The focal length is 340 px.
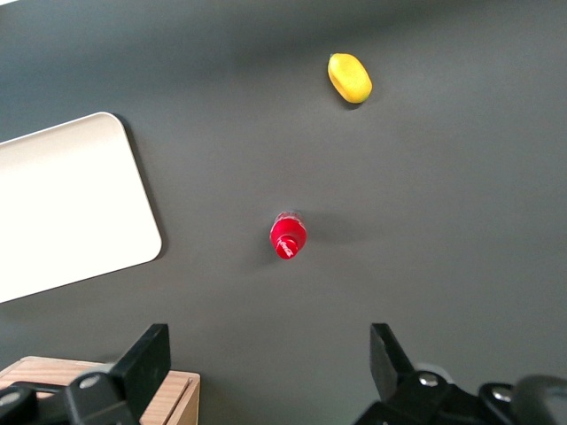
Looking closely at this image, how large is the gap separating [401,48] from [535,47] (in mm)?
217

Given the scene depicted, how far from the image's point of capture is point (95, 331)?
2.024 ft

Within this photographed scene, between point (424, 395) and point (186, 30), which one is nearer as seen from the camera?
point (424, 395)

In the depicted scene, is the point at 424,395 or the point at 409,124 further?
the point at 409,124

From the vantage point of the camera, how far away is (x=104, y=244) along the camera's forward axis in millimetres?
596

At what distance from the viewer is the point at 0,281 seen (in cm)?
60.6

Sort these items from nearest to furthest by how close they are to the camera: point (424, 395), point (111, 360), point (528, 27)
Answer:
point (424, 395)
point (528, 27)
point (111, 360)

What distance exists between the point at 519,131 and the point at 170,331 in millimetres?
698

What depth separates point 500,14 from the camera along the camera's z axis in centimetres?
54.5

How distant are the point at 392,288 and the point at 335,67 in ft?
1.259

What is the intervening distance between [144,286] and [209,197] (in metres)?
0.200

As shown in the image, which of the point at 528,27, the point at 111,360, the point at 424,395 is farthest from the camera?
the point at 111,360

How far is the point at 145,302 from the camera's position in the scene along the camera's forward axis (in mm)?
609

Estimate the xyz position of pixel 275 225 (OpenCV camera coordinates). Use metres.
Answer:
(-0.019, 0.019, 0.532)

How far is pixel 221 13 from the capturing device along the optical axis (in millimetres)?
549

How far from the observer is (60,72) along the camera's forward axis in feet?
1.844

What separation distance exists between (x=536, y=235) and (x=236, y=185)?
20.76 inches

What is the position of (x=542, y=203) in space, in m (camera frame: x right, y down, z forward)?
(0.439, -0.017, 0.581)

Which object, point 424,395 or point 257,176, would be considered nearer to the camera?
point 424,395

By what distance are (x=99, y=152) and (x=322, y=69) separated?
0.400m

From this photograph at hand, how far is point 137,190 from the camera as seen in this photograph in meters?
0.584

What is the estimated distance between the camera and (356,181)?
1.902 feet

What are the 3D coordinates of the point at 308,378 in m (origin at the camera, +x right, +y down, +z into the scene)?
(0.039, 0.304, 0.624)
